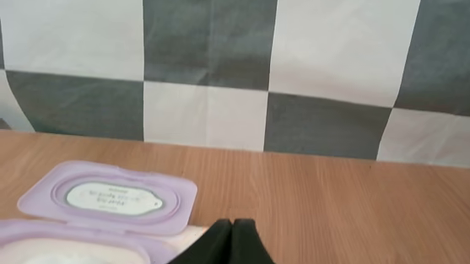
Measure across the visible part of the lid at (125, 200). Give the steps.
Physical size ≈ 11.0 cm
Opposite edges: (33, 185), (190, 211)
Size in the image = √((190 - 33)² + (211 - 185)²) = 159 px
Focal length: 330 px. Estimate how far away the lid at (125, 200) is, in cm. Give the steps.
Depth = focal length × physical size / size in the image = 330 × 11.0 / 159 = 22.8 cm
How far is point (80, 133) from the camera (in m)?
0.417
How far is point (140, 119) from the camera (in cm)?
41.5
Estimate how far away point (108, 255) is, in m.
0.186
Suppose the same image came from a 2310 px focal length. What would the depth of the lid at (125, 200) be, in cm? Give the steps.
Depth = focal length × physical size / size in the image = 2310 × 11.0 / 159 = 159.8 cm
